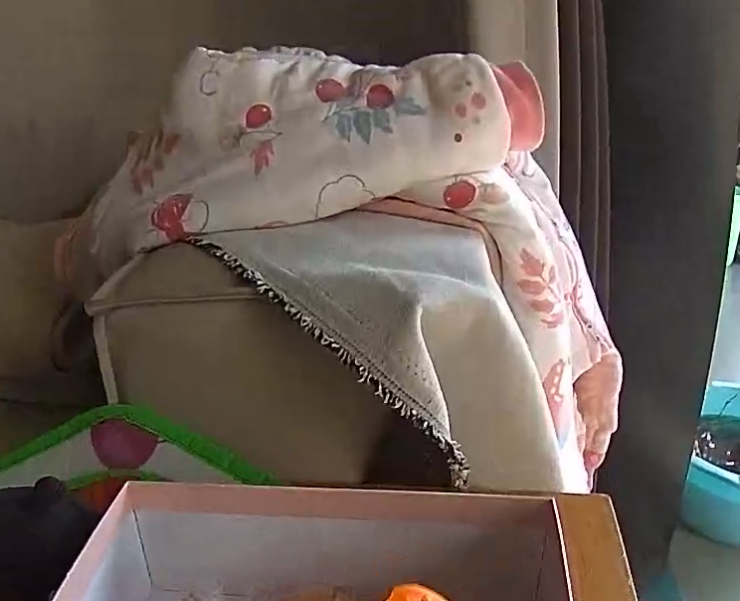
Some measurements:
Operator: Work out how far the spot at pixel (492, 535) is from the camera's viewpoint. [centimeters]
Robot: 31.2 cm
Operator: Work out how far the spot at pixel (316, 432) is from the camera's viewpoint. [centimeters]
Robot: 44.3 cm
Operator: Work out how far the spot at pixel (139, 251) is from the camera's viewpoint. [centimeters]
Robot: 49.7 cm
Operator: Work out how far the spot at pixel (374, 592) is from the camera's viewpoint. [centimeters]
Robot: 32.2 cm
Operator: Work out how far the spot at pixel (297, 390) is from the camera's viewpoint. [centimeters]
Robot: 43.1 cm
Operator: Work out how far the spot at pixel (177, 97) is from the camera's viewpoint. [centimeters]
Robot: 53.2 cm
